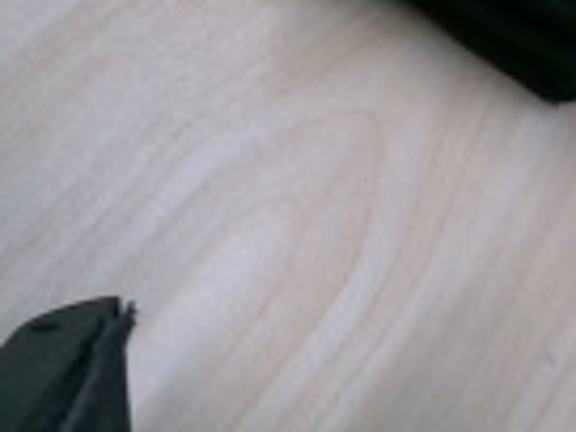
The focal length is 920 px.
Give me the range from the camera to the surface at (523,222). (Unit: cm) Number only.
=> 14.4
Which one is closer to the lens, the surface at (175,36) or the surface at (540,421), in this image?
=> surface at (540,421)
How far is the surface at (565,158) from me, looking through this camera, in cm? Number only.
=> 15.3
